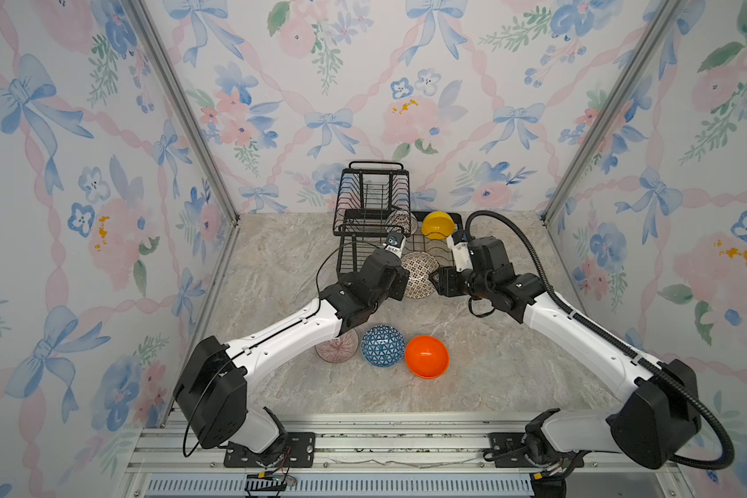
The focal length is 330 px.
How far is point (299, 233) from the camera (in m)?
1.183
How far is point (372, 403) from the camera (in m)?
0.823
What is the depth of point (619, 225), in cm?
92.9
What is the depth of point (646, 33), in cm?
79.5
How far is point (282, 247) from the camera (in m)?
1.139
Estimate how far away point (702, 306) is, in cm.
67.8
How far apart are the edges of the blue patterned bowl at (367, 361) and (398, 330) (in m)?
0.115
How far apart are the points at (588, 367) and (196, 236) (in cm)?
104.7
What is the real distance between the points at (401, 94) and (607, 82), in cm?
55.7
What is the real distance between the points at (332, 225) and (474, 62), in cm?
56.7
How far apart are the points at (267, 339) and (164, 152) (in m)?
0.675
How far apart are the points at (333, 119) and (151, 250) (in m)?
0.602
